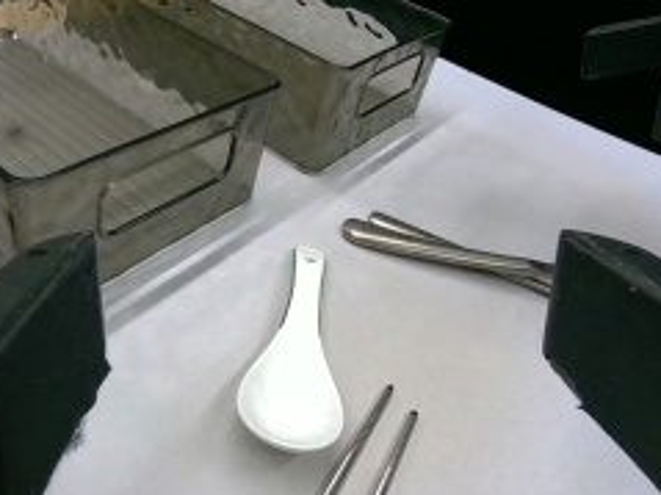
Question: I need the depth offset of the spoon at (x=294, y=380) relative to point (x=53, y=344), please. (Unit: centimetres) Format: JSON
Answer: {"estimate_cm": 18.1}

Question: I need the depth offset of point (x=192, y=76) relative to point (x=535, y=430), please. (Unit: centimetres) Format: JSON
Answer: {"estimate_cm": 6.0}

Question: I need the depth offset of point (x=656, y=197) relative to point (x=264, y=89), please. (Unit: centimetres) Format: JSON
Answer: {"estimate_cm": 18.5}

